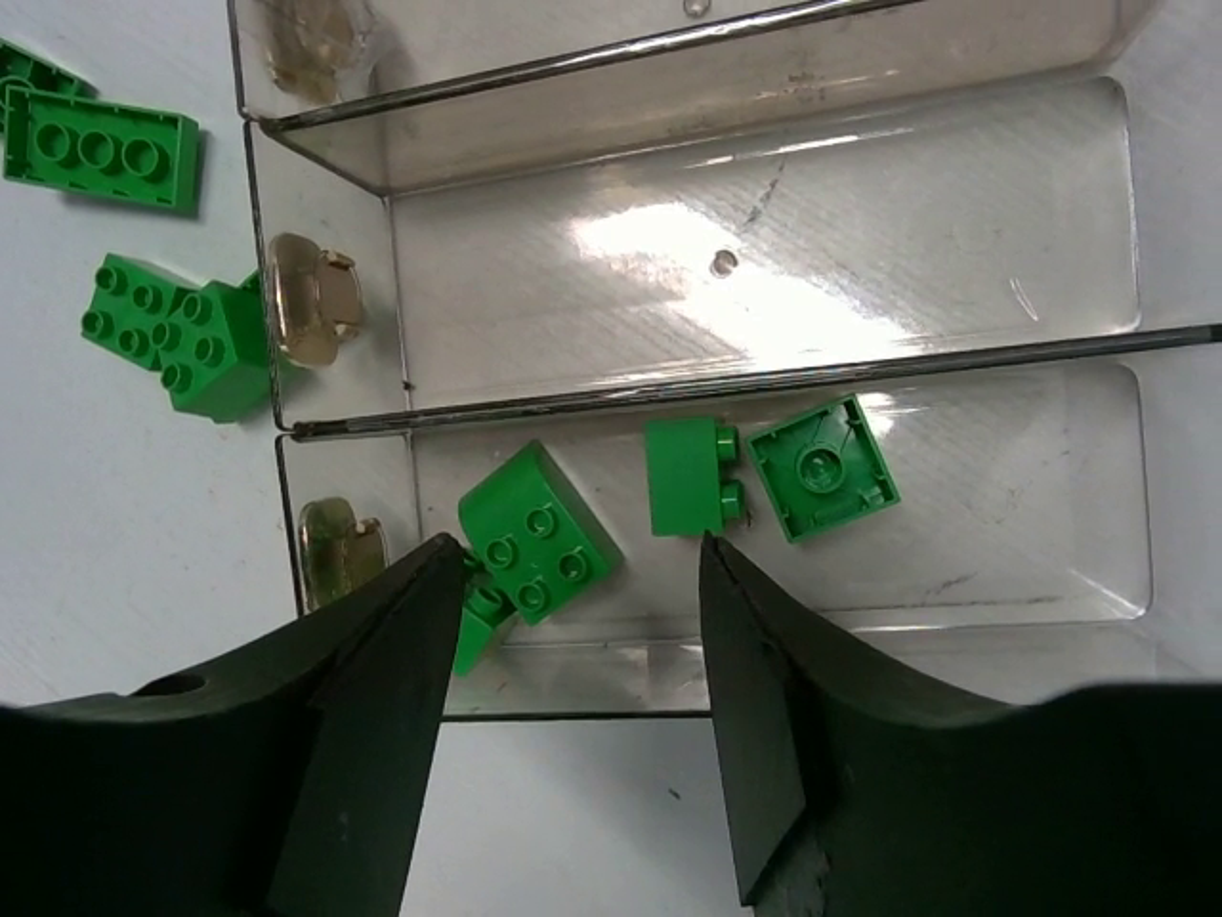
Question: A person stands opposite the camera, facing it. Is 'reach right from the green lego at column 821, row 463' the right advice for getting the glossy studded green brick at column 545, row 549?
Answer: yes

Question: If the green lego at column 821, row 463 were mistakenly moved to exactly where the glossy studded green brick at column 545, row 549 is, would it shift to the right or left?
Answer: left

